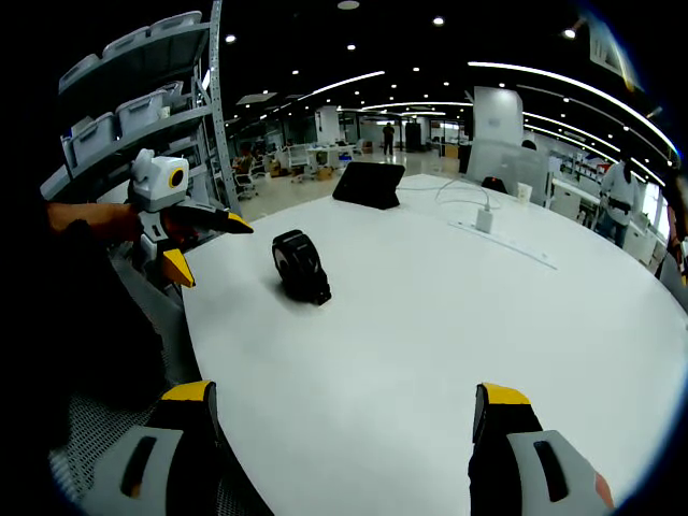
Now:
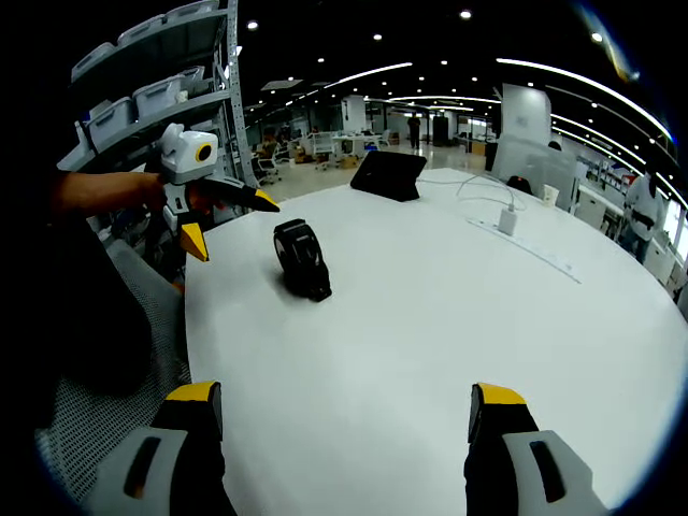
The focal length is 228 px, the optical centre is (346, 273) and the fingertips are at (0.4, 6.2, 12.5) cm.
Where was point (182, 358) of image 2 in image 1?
[190, 371]
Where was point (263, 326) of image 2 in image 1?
[266, 334]
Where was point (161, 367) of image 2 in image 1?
[172, 380]
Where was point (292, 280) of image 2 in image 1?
[292, 287]
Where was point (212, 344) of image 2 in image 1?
[216, 357]
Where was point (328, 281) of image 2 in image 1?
[328, 285]
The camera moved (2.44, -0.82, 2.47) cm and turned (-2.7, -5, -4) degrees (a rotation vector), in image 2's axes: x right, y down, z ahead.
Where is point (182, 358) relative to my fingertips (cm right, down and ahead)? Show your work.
Match in image 1: (190, 371)
Lens distortion: too large to triangulate
Depth by eye ~ 24.2 cm
Right of the camera ~ -23.0 cm
Down from the camera ~ 12.0 cm
Offset = (right, down, depth) - fingertips = (-23.0, 12.0, 24.2) - (0.4, 6.2, 12.5) = (-23.4, 5.8, 11.7) cm
If I closed now, would that point be between the fingertips? no
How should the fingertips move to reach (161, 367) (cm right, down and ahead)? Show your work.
Match in image 1: (172, 380)
Lens distortion: too large to triangulate
Depth by eye ~ 19.4 cm
Right of the camera ~ -22.8 cm
Down from the camera ~ 11.6 cm
Offset = (right, down, depth) - fingertips = (-22.8, 11.6, 19.4) - (0.4, 6.2, 12.5) = (-23.2, 5.4, 6.9) cm
If I closed now, would that point be between the fingertips? no
